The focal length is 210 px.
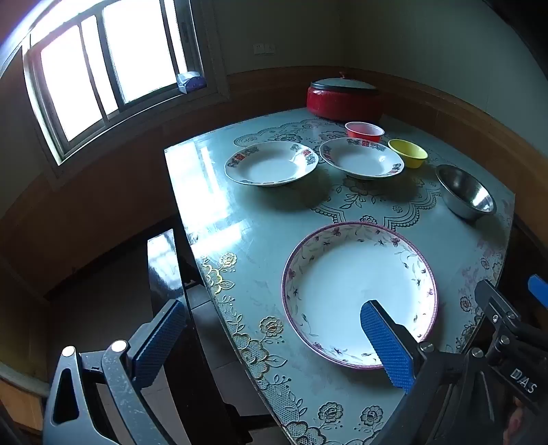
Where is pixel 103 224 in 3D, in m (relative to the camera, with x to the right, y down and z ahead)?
(-1.265, -0.101, 1.199)

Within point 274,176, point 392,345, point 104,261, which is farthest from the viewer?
point 104,261

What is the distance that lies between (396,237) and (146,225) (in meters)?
1.640

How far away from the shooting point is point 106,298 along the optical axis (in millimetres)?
1133

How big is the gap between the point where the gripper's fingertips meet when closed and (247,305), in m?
0.144

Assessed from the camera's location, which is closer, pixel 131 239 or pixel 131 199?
pixel 131 199

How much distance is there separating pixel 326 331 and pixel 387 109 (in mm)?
1748

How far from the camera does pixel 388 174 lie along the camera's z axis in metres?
0.375

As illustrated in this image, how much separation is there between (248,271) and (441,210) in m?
0.407

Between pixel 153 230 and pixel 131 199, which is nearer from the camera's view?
pixel 131 199

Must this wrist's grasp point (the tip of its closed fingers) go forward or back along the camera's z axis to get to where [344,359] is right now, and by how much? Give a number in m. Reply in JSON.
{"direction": "forward", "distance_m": 0.052}

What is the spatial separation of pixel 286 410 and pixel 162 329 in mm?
176

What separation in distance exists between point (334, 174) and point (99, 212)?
1546 millimetres

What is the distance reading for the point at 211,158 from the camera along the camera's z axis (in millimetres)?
553

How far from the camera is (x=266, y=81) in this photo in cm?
122.6

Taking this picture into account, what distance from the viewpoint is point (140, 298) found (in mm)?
1138

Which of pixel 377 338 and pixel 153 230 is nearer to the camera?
pixel 377 338

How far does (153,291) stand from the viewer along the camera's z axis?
666 mm

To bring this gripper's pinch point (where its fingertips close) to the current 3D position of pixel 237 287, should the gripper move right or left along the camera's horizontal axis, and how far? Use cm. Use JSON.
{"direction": "left", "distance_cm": 4.8}

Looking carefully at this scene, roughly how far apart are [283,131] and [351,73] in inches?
55.48

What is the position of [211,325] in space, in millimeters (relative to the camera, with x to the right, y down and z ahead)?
(-321, 458, 1013)

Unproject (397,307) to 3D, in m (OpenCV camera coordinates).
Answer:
(0.157, 0.088, 0.223)

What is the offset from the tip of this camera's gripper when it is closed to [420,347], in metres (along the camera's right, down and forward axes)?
(0.061, 0.011, -0.067)

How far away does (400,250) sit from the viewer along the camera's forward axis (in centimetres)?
27.0

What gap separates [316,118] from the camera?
73.9 centimetres

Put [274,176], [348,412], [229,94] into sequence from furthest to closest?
1. [229,94]
2. [274,176]
3. [348,412]

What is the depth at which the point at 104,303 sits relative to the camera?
43.61 inches
